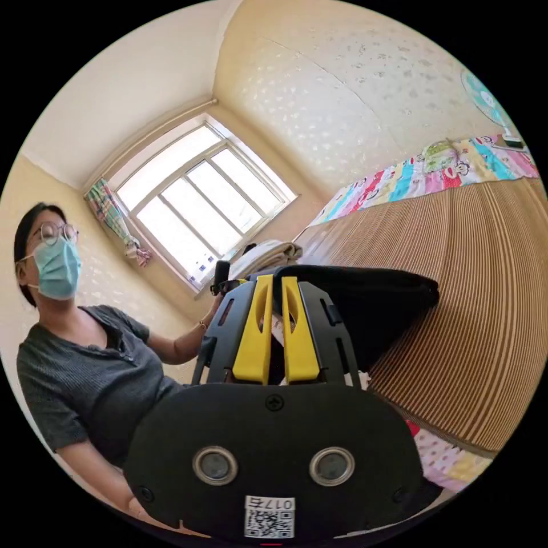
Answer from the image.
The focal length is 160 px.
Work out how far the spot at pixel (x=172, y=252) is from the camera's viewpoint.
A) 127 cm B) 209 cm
B
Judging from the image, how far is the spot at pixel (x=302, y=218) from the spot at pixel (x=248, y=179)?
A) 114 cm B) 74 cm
A
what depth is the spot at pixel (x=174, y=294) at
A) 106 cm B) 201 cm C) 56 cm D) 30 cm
B
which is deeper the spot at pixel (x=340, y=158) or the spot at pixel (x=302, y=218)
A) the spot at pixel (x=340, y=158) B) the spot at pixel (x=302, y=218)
B
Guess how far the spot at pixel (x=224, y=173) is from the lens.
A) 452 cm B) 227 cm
B
